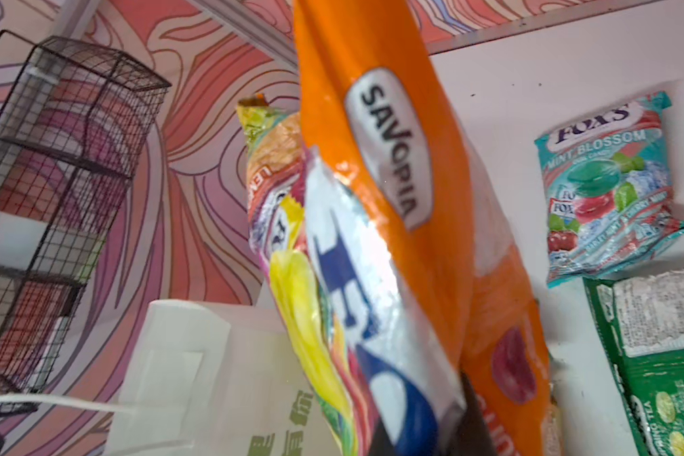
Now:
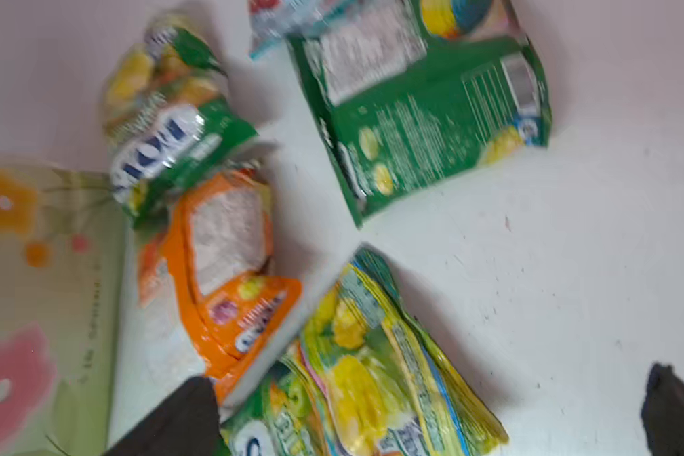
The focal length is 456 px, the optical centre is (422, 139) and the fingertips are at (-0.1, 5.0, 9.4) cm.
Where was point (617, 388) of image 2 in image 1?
out of view
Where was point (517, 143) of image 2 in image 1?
out of view
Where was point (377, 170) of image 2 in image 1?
[674, 436]
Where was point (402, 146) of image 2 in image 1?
out of view
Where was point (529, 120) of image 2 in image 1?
out of view
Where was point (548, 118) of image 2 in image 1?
out of view
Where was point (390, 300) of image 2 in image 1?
out of view
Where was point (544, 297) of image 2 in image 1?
out of view
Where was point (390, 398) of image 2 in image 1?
out of view
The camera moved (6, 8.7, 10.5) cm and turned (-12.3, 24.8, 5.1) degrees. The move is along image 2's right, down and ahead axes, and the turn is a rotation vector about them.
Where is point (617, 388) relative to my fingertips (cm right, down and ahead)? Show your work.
Match in image 1: out of view, so can't triangulate
Depth ≈ 25.3 cm
Right of the camera ≈ 10.9 cm
Down from the camera ≈ 13.0 cm
Offset = (right, down, depth) - fingertips = (10.9, 13.0, 25.3) - (-0.1, 5.0, 9.4) = (11.0, 8.0, 15.9) cm
If I closed now, would that point be between the fingertips? no
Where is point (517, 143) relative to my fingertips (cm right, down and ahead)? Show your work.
Match in image 1: out of view, so can't triangulate
Depth ≈ 27.8 cm
Right of the camera = (x - centre x) × depth / focal length = (517 - 422) × 27.8 / 456 = 5.8 cm
Down from the camera = (y - centre y) × depth / focal length = (143 - 139) × 27.8 / 456 = 0.2 cm
Offset = (right, down, depth) - fingertips = (5.8, 0.2, 27.8) - (-0.1, 5.0, 9.4) = (5.9, -4.8, 18.4) cm
If I closed now, would that point be between the fingertips? no
